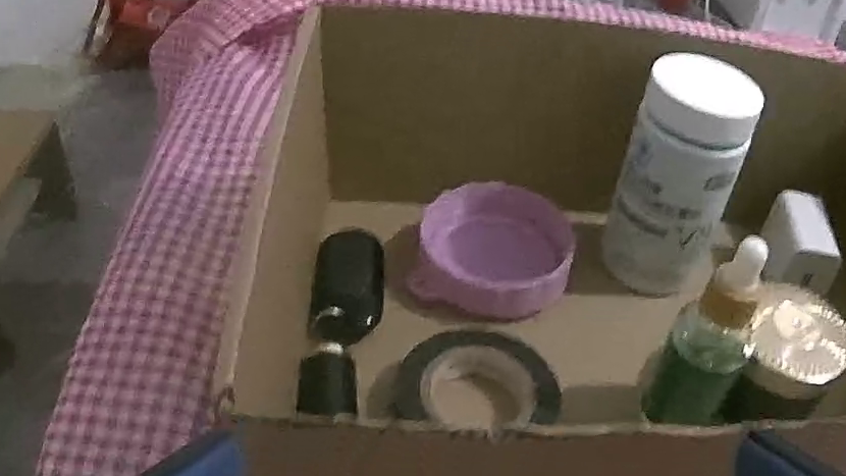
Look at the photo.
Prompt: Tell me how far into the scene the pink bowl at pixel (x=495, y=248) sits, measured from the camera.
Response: Depth: 386 millimetres.

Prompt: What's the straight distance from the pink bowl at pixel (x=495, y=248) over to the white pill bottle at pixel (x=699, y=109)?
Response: Somewhere around 124 millimetres.

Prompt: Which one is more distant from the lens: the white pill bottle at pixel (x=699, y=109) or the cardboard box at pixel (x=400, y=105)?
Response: My answer is the cardboard box.

